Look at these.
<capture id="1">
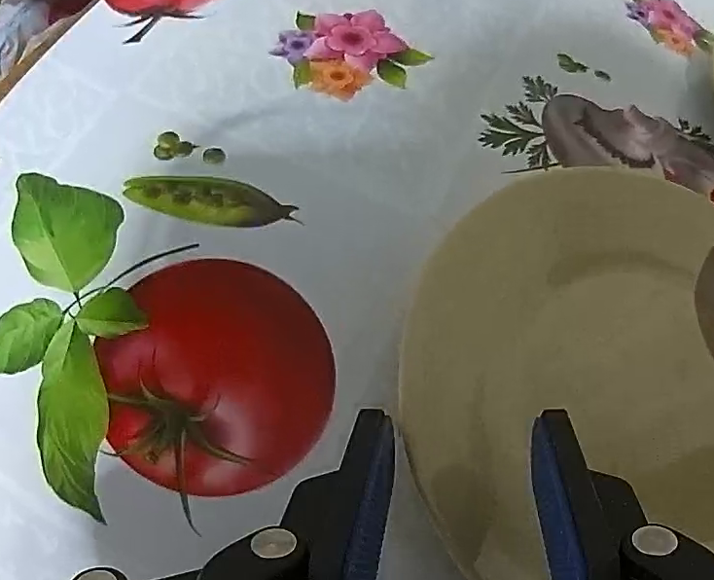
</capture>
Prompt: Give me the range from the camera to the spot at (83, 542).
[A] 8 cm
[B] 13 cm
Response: B

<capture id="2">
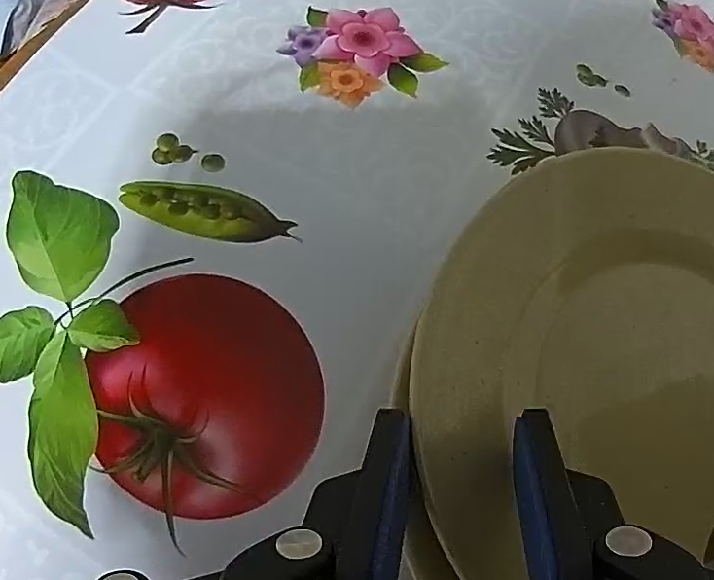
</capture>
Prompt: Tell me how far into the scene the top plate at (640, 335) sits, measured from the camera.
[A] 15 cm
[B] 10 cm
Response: A

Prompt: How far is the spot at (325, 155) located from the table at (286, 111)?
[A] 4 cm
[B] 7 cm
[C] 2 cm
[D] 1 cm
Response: C

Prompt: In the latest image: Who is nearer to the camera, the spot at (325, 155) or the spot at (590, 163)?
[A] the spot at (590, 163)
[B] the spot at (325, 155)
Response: A

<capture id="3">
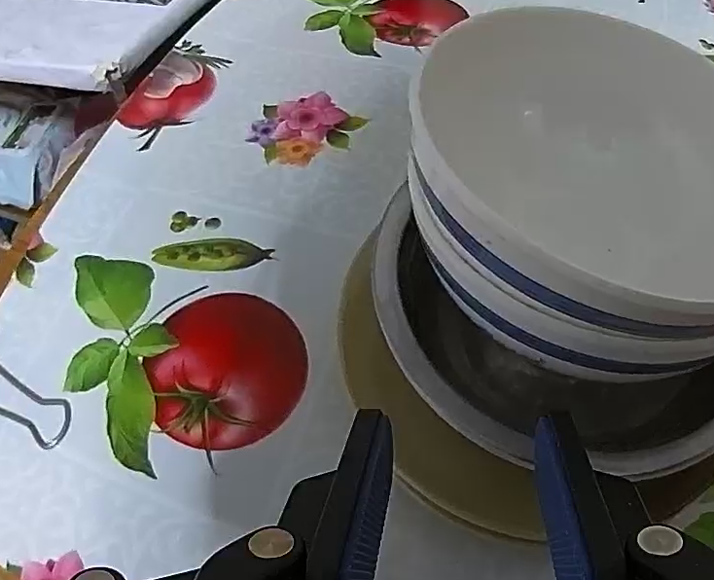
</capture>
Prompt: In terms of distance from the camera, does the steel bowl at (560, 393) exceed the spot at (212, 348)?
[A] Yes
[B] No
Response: B

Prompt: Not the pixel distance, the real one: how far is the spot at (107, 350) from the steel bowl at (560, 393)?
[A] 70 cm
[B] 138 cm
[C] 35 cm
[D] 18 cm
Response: D

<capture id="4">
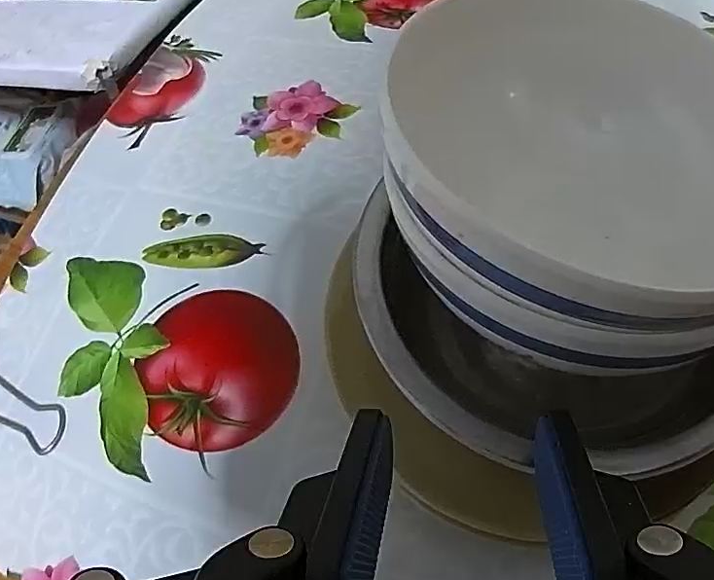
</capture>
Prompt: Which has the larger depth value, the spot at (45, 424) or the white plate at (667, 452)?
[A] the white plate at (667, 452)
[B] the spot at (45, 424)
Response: B

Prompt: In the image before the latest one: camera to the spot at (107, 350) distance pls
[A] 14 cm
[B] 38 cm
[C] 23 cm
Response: C

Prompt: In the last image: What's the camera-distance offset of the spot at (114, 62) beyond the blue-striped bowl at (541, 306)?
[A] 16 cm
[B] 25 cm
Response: B

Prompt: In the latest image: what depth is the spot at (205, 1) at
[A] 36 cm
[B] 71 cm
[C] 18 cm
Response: A

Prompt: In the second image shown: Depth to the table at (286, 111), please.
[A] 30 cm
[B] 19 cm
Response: B

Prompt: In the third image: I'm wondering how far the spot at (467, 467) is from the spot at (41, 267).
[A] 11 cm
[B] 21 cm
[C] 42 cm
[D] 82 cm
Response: B

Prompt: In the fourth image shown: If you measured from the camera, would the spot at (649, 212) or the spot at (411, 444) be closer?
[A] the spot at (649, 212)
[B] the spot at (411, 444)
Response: A

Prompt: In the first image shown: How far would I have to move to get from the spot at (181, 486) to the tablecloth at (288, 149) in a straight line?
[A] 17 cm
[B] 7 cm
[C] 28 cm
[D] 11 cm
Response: D

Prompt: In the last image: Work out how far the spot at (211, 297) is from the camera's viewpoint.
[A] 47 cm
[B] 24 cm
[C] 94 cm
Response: B

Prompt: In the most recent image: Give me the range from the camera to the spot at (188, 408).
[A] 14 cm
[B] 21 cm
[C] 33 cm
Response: B

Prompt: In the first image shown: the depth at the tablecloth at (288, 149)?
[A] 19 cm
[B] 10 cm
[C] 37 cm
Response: A

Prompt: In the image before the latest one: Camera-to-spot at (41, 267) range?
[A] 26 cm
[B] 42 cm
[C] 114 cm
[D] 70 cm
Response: A

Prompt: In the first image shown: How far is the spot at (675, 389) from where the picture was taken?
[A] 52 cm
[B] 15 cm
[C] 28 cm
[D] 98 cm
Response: B

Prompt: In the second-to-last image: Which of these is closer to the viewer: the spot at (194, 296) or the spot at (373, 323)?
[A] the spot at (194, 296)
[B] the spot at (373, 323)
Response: B

